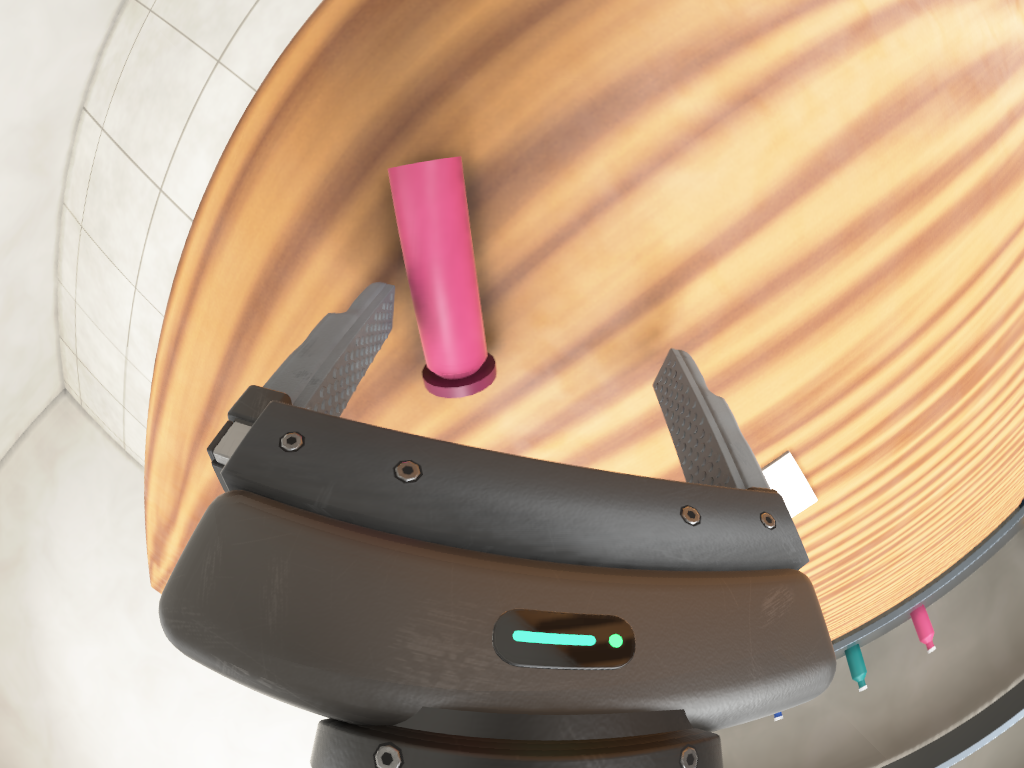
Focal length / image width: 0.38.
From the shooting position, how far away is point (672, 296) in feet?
0.515

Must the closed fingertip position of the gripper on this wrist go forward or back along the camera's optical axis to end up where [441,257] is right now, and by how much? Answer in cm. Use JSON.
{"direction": "back", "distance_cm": 2.5}

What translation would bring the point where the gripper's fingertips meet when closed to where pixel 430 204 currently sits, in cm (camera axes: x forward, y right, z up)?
(-3.5, -3.5, 4.0)

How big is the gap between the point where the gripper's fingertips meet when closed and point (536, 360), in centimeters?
3.0

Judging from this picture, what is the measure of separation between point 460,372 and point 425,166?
0.256 ft

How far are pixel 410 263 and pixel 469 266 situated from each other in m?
0.021

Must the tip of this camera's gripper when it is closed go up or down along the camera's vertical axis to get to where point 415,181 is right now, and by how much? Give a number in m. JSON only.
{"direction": "up", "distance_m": 0.046}

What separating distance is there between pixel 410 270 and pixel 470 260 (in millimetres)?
22

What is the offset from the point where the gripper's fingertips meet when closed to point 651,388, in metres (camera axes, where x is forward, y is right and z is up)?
(0.035, 0.061, -0.021)

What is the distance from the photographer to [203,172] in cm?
83.0

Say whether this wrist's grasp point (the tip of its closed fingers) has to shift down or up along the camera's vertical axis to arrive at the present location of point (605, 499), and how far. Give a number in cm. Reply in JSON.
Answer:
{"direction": "down", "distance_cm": 3.8}

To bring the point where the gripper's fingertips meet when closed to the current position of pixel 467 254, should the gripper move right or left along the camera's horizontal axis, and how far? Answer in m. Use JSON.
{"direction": "left", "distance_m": 0.024}

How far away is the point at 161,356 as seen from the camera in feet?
0.625

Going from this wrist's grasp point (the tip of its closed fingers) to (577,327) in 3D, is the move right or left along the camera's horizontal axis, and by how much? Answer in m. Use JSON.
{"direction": "right", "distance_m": 0.021}

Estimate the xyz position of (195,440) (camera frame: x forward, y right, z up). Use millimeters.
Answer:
(237, -251, -45)

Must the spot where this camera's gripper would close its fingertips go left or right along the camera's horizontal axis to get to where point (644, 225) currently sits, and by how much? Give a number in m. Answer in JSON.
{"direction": "right", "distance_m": 0.044}

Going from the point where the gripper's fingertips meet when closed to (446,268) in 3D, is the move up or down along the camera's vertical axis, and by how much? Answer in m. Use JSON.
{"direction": "up", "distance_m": 0.021}

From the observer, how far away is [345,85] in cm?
11.0

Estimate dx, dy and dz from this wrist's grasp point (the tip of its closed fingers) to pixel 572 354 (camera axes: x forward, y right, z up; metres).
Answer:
(0.026, 0.020, -0.005)

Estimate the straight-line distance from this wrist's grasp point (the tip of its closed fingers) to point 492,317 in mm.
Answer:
26
